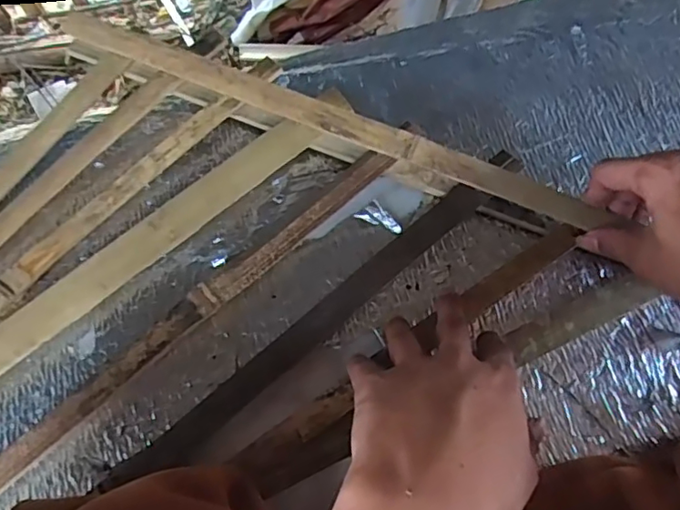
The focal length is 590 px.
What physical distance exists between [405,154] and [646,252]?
0.546 feet

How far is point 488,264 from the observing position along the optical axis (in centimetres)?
41.6

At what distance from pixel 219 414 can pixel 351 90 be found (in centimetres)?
26.1

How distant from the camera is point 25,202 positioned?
16.98 inches

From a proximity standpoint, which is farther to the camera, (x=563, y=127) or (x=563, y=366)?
(x=563, y=127)

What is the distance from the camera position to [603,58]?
1.538ft

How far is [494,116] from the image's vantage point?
0.452 m

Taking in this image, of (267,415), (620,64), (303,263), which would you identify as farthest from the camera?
(620,64)

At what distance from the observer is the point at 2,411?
1.281 ft

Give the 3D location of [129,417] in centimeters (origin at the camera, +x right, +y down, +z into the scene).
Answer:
(-13.1, 10.2, 37.9)

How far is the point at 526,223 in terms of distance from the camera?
420 millimetres

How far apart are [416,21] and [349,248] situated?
799mm

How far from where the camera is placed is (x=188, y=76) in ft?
1.442

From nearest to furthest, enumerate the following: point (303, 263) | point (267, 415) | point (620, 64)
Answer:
point (267, 415) → point (303, 263) → point (620, 64)

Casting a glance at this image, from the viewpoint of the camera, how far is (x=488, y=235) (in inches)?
16.71

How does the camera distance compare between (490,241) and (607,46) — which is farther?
(607,46)

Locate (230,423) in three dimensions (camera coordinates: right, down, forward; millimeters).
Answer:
(-66, 103, 366)

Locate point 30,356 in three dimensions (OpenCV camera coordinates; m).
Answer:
(-0.202, 0.067, 0.401)

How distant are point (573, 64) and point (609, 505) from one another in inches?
13.05

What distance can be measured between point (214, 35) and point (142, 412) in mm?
286

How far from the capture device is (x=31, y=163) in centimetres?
43.4

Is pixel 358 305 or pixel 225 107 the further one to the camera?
pixel 225 107

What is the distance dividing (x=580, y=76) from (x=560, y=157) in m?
0.075
